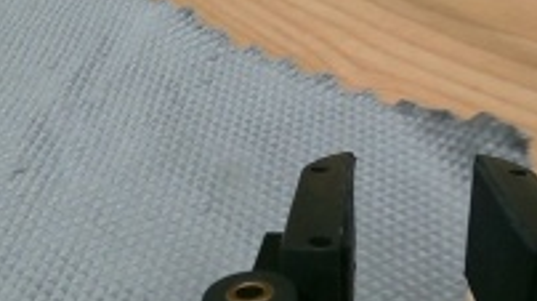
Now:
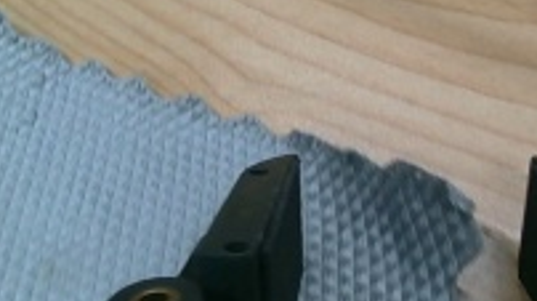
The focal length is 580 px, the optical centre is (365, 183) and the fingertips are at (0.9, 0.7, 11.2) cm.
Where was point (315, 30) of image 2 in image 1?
[406, 39]
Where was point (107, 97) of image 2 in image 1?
[264, 70]
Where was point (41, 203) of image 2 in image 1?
[218, 133]
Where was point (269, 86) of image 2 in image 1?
[373, 72]
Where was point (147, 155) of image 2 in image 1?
[293, 110]
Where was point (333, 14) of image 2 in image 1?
[419, 29]
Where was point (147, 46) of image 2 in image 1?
[285, 40]
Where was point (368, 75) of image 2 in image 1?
[444, 70]
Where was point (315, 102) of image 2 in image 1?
[407, 85]
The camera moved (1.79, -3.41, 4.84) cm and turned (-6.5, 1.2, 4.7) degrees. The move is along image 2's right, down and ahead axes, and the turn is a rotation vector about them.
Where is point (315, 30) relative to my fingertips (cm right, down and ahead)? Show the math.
In image 1: (406, 39)
Lens distortion: small
Corrected for the turn = (406, 39) rotated by (6.5, -1.2, -4.7) degrees = (380, -35)
Shift in x = 380 − 315 = 65 px
Pixels from centre = 380 − 365 = 15 px
Depth = (focal length × move right − pixels from centre × move ahead) / shift = (580 × 1.79 − 15 × 4.84) / 65 = (1038.2 − 72.6) / 65 = 965.6 / 65 = 14.9 cm
Right of the camera = (x − centre x) × depth / focal length = (315 − 365) × 14.9 / 580 = -1.3 cm
Down from the camera = (y − centre y) × depth / focal length = (30 − 183) × 14.9 / 580 = -3.9 cm
From the fingertips = (right, down, depth) − fingertips = (-1.3, -3.9, 14.9) − (0.9, 0.7, 11.2) = (-2.2, -4.6, 3.7) cm
Would the fingertips close on that exact spot? no
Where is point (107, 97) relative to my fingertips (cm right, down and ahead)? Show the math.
In image 1: (264, 70)
Lens distortion: small
Corrected for the turn = (264, 70) rotated by (6.5, -1.2, -4.7) degrees = (236, 9)
Shift in x = 236 − 107 = 129 px
Pixels from centre = 236 − 365 = -129 px
Depth = (focal length × move right − pixels from centre × move ahead) / shift = (580 × 1.79 − (-129) × 4.84) / 129 = (1038.2 − (-624.36)) / 129 = 1662.56 / 129 = 12.9 cm
Right of the camera = (x − centre x) × depth / focal length = (107 − 365) × 12.9 / 580 = -5.7 cm
Down from the camera = (y − centre y) × depth / focal length = (97 − 183) × 12.9 / 580 = -1.9 cm
From the fingertips = (right, down, depth) − fingertips = (-5.7, -1.9, 12.9) − (0.9, 0.7, 11.2) = (-6.6, -2.6, 1.7) cm
Would the fingertips close on that exact spot? no
